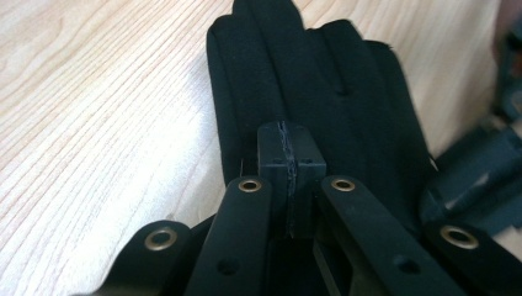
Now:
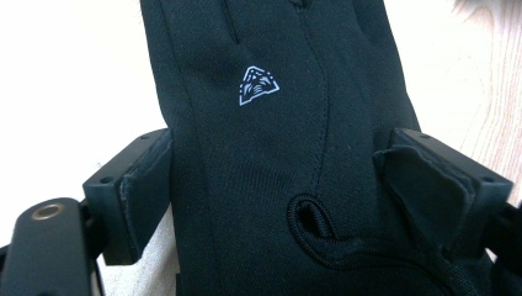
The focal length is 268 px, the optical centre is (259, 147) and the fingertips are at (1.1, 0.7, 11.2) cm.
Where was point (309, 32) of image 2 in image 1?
[351, 117]
